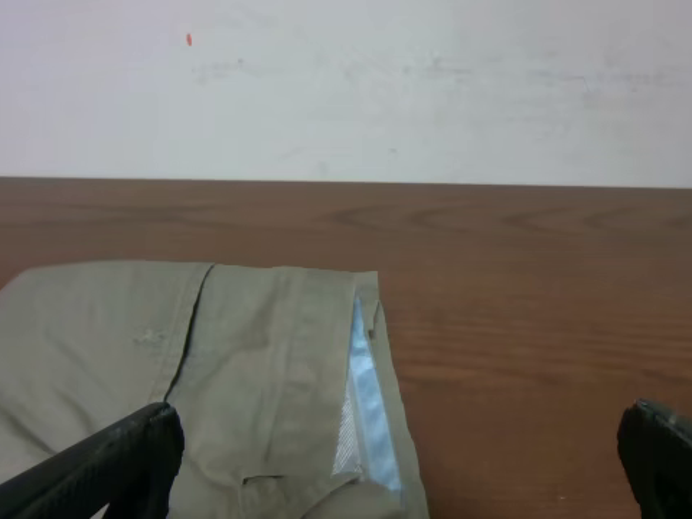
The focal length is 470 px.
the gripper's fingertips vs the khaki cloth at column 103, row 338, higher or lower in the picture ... lower
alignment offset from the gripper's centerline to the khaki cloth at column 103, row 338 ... left: 19 cm and down: 10 cm
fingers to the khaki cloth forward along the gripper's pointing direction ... 17 cm
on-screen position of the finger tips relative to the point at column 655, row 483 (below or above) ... above
